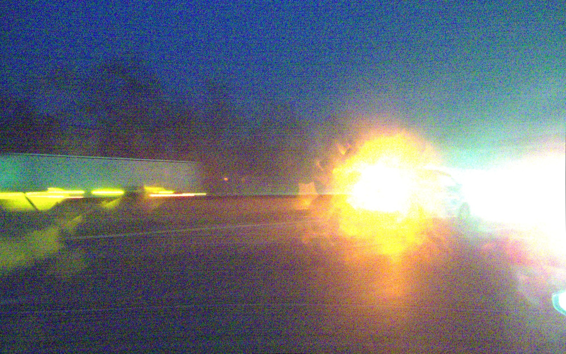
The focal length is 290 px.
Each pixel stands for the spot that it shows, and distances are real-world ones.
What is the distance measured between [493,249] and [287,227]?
5.21 meters

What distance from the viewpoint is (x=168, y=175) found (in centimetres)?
2816

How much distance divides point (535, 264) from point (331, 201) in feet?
16.7

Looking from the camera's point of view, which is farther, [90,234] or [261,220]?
[261,220]

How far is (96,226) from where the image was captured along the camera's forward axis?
7850 millimetres

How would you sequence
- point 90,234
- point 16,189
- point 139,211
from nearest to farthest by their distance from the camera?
point 90,234, point 139,211, point 16,189

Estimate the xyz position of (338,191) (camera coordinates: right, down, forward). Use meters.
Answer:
(1.67, 0.38, 9.00)

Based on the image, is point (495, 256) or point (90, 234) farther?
point (90, 234)

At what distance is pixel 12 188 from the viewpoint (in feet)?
73.0

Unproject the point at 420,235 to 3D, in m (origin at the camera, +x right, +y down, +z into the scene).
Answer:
(3.77, 1.51, 8.09)

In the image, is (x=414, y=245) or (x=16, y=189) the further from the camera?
(x=16, y=189)

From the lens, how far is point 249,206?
10.4 metres

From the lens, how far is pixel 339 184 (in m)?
9.00

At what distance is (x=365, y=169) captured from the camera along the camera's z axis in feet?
28.9

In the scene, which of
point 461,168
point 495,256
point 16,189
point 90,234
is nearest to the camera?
point 495,256

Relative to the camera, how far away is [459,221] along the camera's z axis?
35.3ft

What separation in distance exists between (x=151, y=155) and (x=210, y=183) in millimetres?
6232

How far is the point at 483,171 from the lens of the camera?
144ft

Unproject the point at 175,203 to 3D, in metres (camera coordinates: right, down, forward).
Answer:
(-3.47, 0.74, 9.19)

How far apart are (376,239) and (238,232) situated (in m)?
3.59

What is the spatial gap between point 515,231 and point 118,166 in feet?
92.0

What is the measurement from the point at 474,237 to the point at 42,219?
450 inches

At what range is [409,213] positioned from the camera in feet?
32.1
